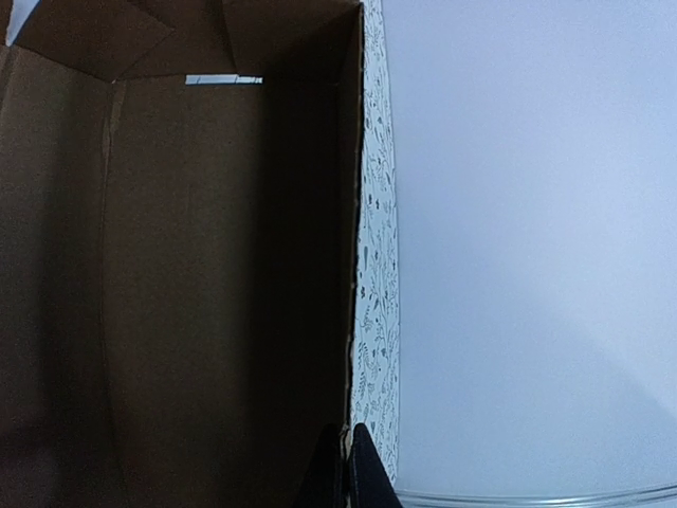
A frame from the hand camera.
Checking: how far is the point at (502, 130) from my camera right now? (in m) 0.579 m.
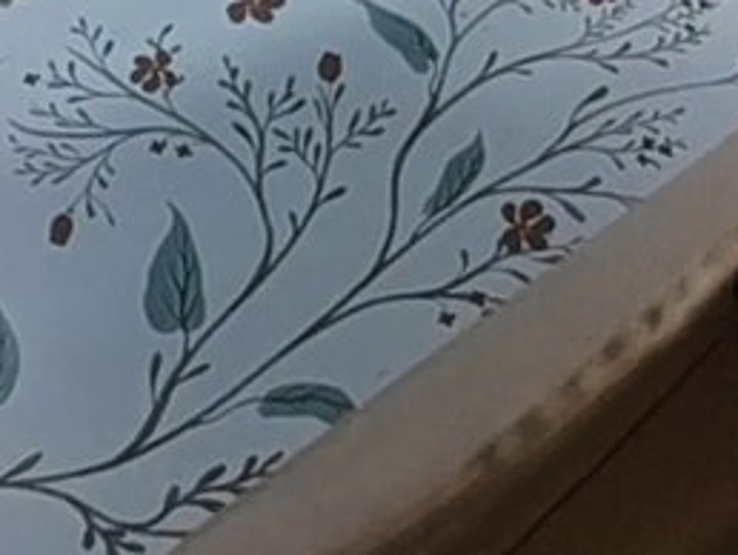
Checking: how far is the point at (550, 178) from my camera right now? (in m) 0.253 m.
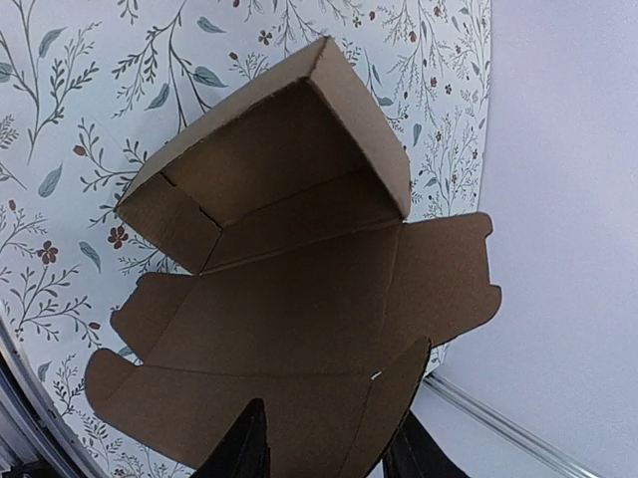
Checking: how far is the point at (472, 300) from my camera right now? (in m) 0.119 m.
